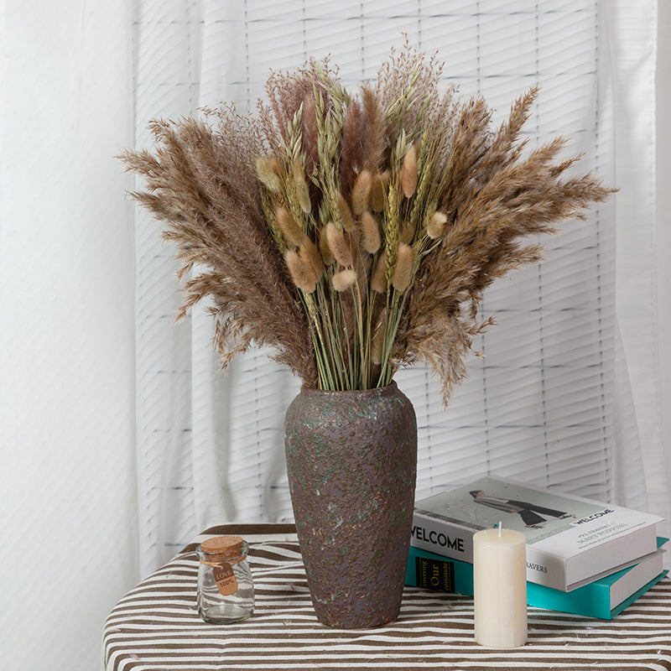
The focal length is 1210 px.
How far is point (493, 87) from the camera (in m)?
1.705
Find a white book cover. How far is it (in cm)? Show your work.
Pixel: (543, 523)
Edges: (415, 511), (654, 546)
Apparent size = sqrt((654 - 415)^2 + (546 - 511)^2) = 242 px
Real size ≈ 29.0 cm
Distance from the camera = focal length * real size / apparent size = 1210 * 29.0 / 242 = 145.0 cm
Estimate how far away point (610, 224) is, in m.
1.703
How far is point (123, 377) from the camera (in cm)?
171.7
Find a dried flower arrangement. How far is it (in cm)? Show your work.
Pixel: (356, 218)
Edges: (164, 231), (611, 191)
Apparent size = sqrt((611 - 164)^2 + (231 - 191)^2) = 449 px
Real size ≈ 49.2 cm
Distance from the camera = focal length * real size / apparent size = 1210 * 49.2 / 449 = 132.6 cm
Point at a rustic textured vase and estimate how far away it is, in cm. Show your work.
Pixel: (353, 500)
Edges: (348, 392), (358, 627)
Apparent size = sqrt((358 - 348)^2 + (627 - 392)^2) = 235 px
Real size ≈ 25.9 cm
Distance from the camera = focal length * real size / apparent size = 1210 * 25.9 / 235 = 133.4 cm
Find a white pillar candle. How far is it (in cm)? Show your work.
Pixel: (500, 588)
Edges: (499, 524), (501, 647)
Apparent size = sqrt((501 - 499)^2 + (647 - 524)^2) = 123 px
Real size ≈ 13.3 cm
Distance from the camera = focal length * real size / apparent size = 1210 * 13.3 / 123 = 130.8 cm
